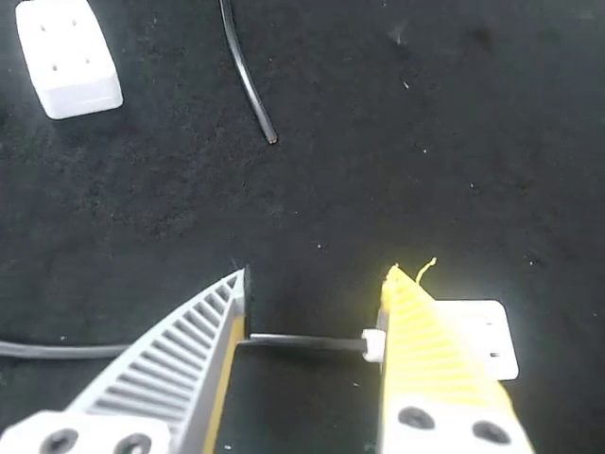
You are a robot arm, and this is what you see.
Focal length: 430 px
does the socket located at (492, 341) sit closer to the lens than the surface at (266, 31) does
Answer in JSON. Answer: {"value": true}
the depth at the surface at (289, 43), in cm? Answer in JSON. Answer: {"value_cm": 22.8}
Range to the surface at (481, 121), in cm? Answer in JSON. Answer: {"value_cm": 23.5}
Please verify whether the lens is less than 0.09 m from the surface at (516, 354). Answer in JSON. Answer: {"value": false}
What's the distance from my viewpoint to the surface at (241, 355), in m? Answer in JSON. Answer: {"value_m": 0.159}
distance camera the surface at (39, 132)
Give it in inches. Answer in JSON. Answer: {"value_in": 6.9}
